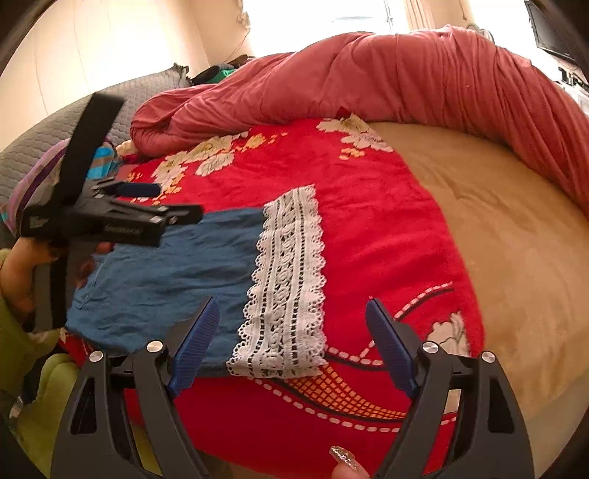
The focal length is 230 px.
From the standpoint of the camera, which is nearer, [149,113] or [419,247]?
[419,247]

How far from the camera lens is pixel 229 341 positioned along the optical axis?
6.39 inches

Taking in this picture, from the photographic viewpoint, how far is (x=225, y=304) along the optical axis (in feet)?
0.64

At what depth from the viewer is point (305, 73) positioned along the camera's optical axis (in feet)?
1.75

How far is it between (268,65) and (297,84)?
259 mm

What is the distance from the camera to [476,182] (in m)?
0.26

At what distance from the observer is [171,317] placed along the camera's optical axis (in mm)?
192

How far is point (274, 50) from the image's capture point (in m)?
1.96

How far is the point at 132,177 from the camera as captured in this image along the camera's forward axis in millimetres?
702

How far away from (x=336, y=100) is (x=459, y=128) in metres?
0.35

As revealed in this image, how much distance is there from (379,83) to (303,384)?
653 mm

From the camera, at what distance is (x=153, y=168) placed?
67.8 cm

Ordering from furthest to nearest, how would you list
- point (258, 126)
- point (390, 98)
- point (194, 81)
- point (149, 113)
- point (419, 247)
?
1. point (194, 81)
2. point (149, 113)
3. point (258, 126)
4. point (390, 98)
5. point (419, 247)

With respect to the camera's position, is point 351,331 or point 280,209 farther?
point 280,209

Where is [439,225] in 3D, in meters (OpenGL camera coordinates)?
(0.156, 0.018, -0.202)

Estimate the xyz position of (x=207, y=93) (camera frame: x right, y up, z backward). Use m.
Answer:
(-0.325, 0.574, -0.685)

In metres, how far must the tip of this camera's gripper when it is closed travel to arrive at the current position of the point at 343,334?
0.05

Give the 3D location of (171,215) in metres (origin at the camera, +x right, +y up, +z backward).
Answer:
(-0.095, 0.021, -0.158)

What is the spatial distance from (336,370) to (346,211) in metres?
0.17

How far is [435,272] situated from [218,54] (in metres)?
3.24

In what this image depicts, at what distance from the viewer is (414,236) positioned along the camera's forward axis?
0.644 feet

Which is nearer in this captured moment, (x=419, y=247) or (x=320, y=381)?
(x=320, y=381)

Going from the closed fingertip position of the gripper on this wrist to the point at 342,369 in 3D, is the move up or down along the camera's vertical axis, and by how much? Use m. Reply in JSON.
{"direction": "down", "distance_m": 0.050}

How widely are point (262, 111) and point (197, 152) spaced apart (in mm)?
238

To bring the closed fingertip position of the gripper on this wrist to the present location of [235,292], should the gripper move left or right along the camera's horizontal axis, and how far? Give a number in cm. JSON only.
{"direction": "left", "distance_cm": 5.4}

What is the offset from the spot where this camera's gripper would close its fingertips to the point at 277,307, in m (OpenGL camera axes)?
(-0.012, -0.012, -0.036)

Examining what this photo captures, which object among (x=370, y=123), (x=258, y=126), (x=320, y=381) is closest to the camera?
(x=320, y=381)
